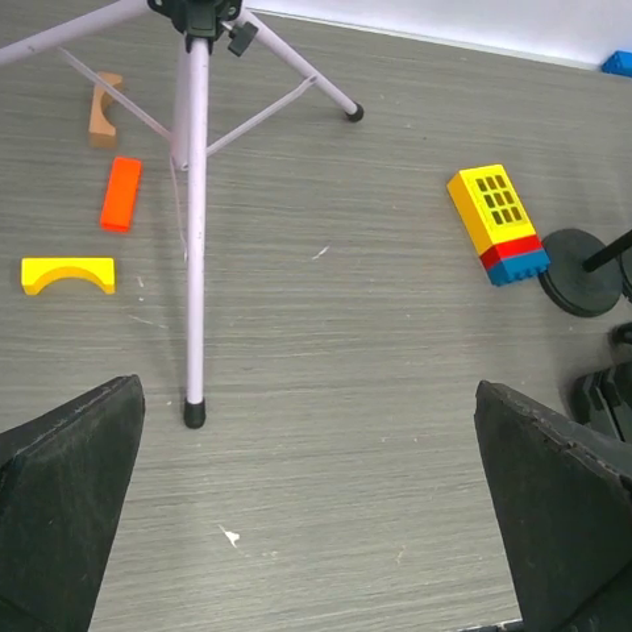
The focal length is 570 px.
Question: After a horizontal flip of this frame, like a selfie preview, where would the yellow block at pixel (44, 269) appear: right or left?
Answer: right

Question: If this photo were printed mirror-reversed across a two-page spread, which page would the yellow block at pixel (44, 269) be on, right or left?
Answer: right

